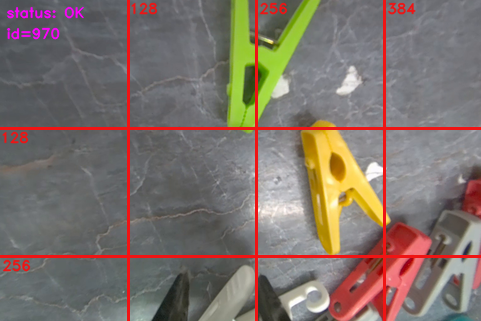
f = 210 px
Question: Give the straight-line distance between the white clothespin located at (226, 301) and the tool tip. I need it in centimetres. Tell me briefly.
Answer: Roughly 1.0 cm.

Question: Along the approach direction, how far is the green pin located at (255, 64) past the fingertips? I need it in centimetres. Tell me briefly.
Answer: Looks like 1.6 cm.

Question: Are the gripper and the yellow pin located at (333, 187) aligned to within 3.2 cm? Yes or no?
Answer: No

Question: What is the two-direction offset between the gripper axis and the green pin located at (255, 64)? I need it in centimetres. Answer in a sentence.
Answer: Move the gripper 1.2 cm right and 8.5 cm up.

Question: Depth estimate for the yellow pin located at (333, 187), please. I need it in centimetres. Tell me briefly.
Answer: 8.2 cm.

